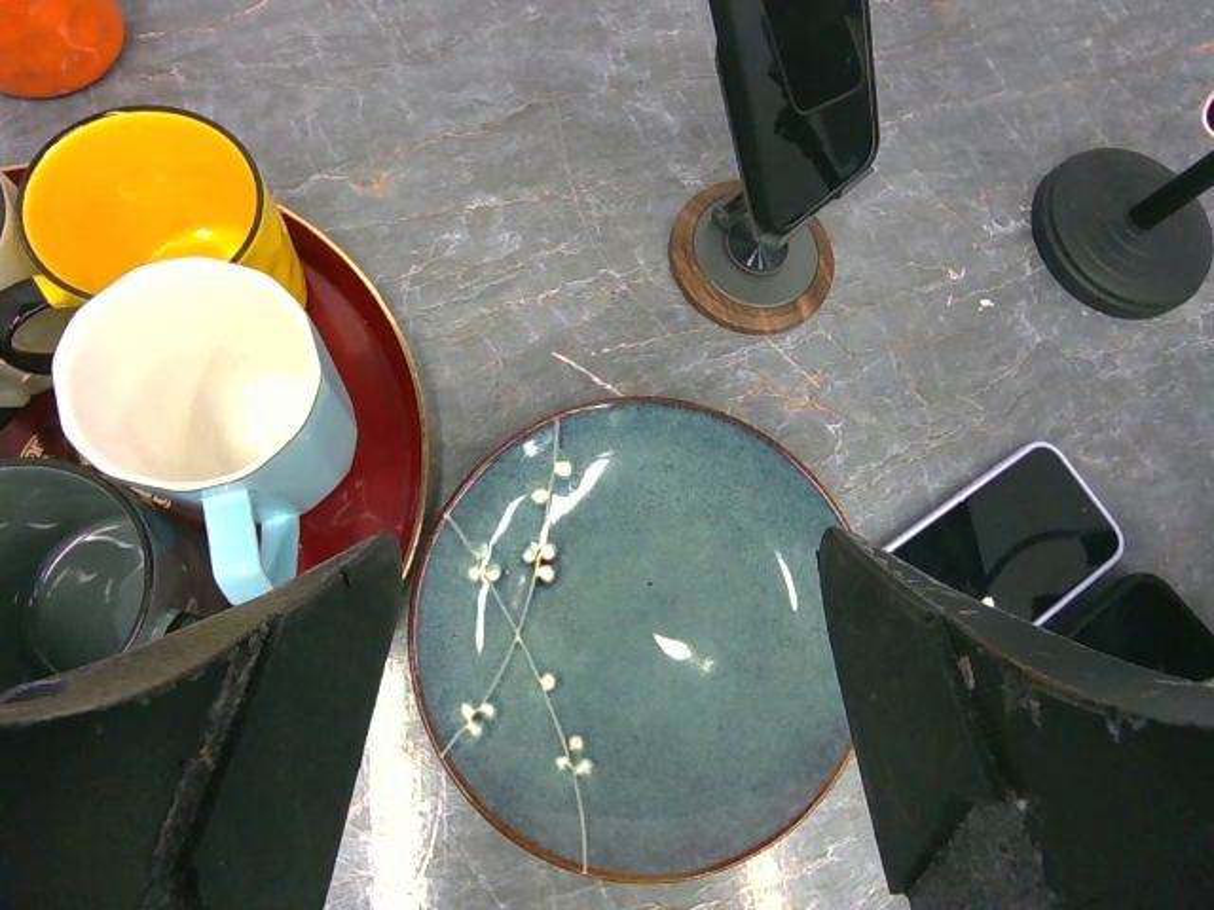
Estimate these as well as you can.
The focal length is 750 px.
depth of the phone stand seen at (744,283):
402 millimetres
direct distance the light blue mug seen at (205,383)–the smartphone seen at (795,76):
253 millimetres
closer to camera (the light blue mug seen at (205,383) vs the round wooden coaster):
The light blue mug
